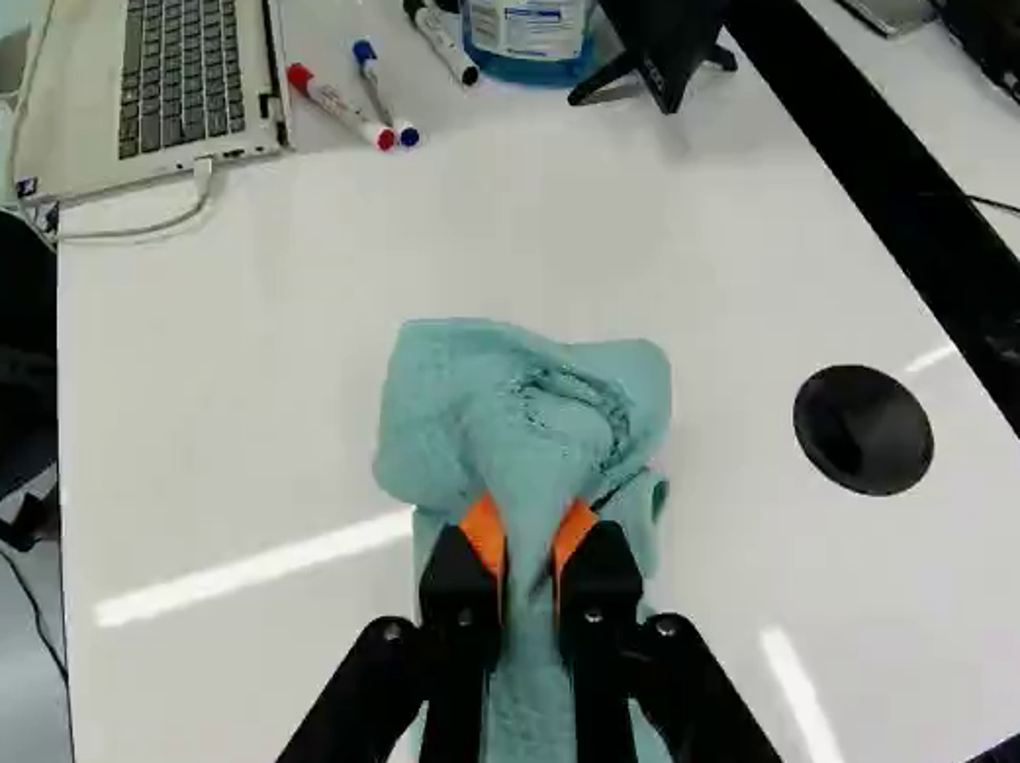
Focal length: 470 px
### please estimate depth for the red marker
Answer in centimetres. Round it.
38

### Which sits further from the lens, the round black grommet or the laptop?
laptop

### The round black grommet: how wide? Answer in centimetres. Round it.
9

